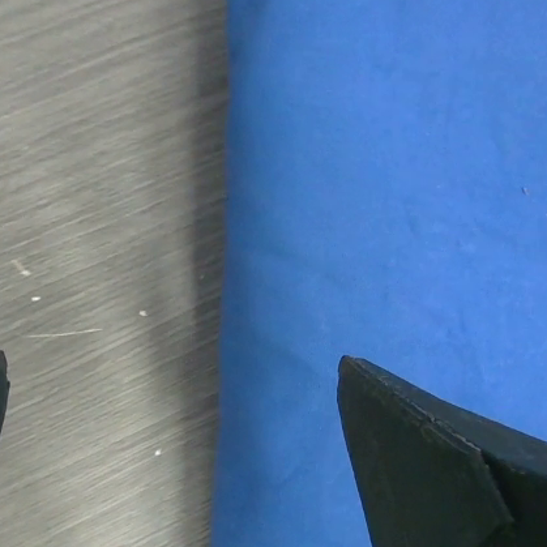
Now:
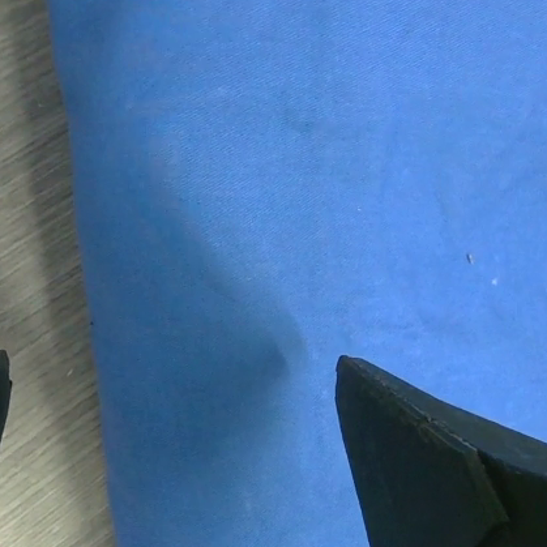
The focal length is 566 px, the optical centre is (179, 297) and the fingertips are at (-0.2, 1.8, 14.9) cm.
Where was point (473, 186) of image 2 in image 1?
[525, 132]
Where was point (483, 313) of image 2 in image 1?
[538, 239]
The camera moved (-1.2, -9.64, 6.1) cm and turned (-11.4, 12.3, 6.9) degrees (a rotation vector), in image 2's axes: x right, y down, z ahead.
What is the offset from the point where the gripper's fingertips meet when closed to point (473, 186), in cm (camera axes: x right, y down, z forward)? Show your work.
In image 1: (525, 132)
Lens distortion: small
Without the rotation = (525, 132) rotated by (11.4, -12.3, -6.9) degrees = (369, -10)
Parallax in y = -10 − 186 = -196 px
Pixels from centre = -10 − 297 = -307 px
Depth = (focal length × move down − pixels from centre × move ahead) ÷ parallax = (566 × (-9.64) − (-307) × 6.1) ÷ (-196) = (-5456.24 − (-1872.7)) ÷ (-196) = -3583.54 ÷ (-196) = 18.3 cm
Right of the camera = (x − centre x) × depth ÷ focal length = (473 − 179) × 18.3 ÷ 566 = 9.5 cm
Down from the camera = (y − centre y) × depth ÷ focal length = (186 − 297) × 18.3 ÷ 566 = -3.6 cm
Offset = (right, down, depth) − fingertips = (9.5, -3.6, 18.3) − (-0.2, 1.8, 14.9) = (9.7, -5.4, 3.4) cm
Would the fingertips close on that exact spot? no
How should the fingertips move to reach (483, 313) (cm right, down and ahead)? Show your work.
In image 1: (538, 239)
Lens distortion: small
Without the rotation = (538, 239) rotated by (11.4, -12.3, -6.9) degrees = (383, 99)
Parallax in y = 99 − 313 = -214 px
Pixels from centre = 99 − 297 = -198 px
Depth = (focal length × move down − pixels from centre × move ahead) ÷ parallax = (566 × (-9.64) − (-198) × 6.1) ÷ (-214) = (-5456.24 − (-1207.8)) ÷ (-214) = -4248.44 ÷ (-214) = 19.9 cm
Right of the camera = (x − centre x) × depth ÷ focal length = (483 − 179) × 19.9 ÷ 566 = 10.7 cm
Down from the camera = (y − centre y) × depth ÷ focal length = (313 − 297) × 19.9 ÷ 566 = 0.6 cm
Offset = (right, down, depth) − fingertips = (10.7, 0.6, 19.9) − (-0.2, 1.8, 14.9) = (10.9, -1.2, 5.0) cm
Would the fingertips close on that exact spot? no
